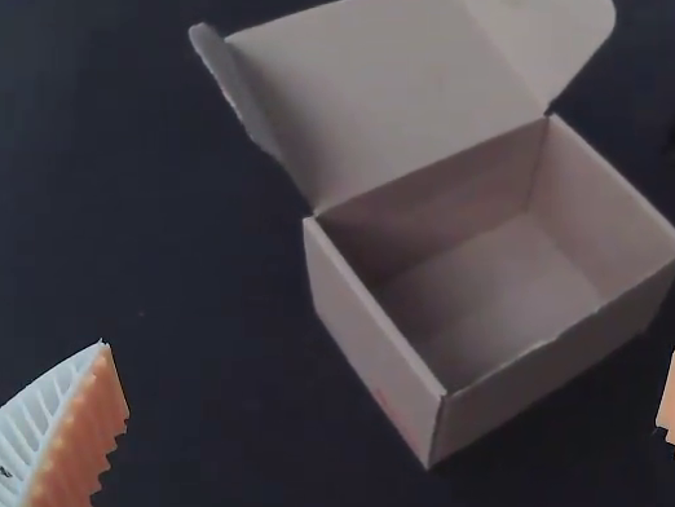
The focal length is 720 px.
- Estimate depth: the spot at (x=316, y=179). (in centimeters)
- I'd estimate 38.0 centimetres.
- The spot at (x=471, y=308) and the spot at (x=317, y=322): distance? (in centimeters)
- I get 9.6 centimetres.
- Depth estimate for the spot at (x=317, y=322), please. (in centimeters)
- 43.9 centimetres from the camera.
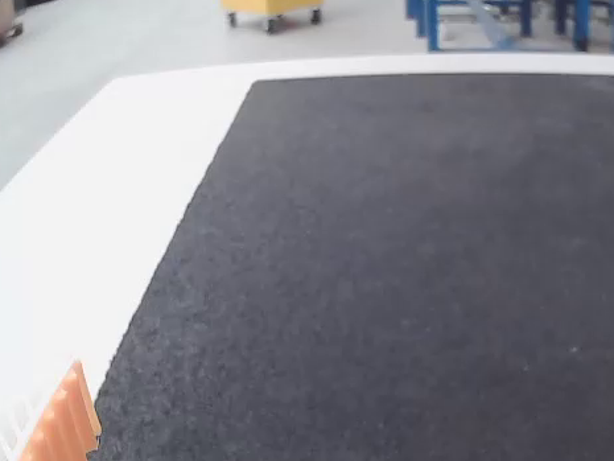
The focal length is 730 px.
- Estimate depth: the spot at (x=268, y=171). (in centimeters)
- I'd estimate 69.6 centimetres.
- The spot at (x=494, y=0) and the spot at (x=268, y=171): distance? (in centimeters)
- I get 352.6 centimetres.
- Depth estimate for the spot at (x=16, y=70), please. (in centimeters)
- 408.0 centimetres from the camera.
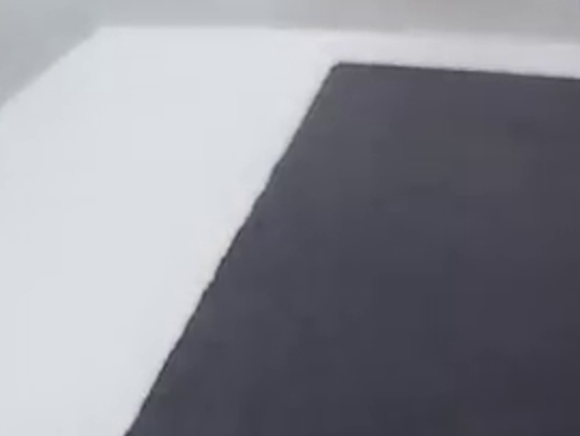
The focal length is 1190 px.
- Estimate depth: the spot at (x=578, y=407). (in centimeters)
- I'd estimate 51.1 centimetres.
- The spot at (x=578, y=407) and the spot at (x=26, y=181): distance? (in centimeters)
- I get 42.3 centimetres.
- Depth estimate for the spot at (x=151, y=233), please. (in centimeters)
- 69.7 centimetres from the camera.
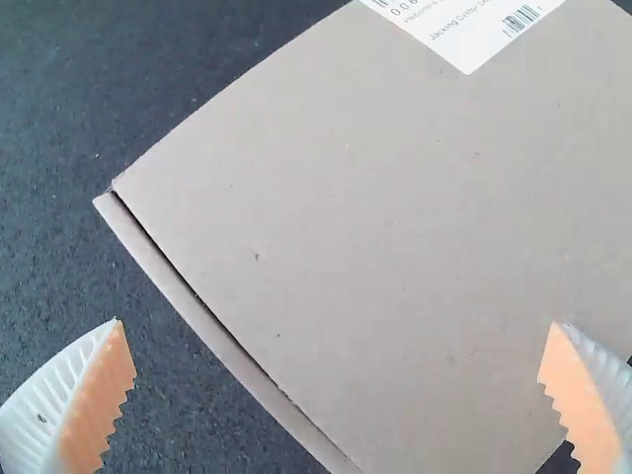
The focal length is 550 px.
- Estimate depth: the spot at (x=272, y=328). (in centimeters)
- I'd estimate 12.7 centimetres.
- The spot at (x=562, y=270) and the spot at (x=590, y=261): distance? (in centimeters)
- I get 1.0 centimetres.
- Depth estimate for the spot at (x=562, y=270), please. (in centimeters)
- 13.4 centimetres from the camera.
